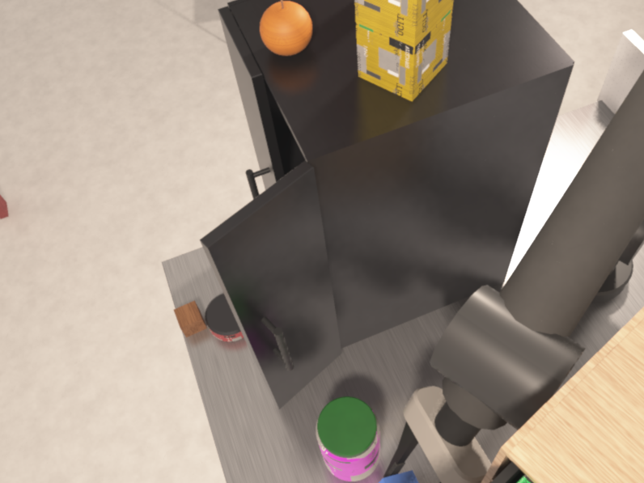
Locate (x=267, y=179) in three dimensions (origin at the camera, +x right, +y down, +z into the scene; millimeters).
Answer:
(-88, -100, 1030)

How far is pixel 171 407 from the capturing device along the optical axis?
6.626 feet

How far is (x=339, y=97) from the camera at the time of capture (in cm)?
72.1

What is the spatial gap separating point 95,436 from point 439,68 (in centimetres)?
171.4

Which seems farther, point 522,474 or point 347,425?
point 347,425

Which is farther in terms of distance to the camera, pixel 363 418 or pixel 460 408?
pixel 363 418

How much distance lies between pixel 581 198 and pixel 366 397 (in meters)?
0.53

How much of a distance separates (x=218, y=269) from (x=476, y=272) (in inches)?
21.25

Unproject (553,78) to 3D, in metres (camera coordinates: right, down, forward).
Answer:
(0.261, -0.184, 0.722)

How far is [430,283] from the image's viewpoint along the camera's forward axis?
102.7cm

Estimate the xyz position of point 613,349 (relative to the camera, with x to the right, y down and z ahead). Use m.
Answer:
(0.257, 0.095, 0.565)

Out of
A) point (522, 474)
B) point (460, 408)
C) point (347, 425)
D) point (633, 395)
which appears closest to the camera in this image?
point (633, 395)

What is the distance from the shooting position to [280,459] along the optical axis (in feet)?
3.30

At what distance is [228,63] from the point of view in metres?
2.85

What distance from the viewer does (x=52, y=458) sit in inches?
77.34

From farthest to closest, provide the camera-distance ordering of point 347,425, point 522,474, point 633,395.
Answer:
1. point 347,425
2. point 522,474
3. point 633,395

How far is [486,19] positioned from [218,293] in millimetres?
669

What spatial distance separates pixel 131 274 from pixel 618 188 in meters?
1.93

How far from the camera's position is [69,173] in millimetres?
2582

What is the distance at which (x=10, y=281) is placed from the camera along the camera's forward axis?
2.33 metres

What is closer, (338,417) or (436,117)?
(436,117)

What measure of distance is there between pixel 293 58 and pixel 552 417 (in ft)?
1.59

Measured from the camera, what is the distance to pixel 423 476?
38.38 inches
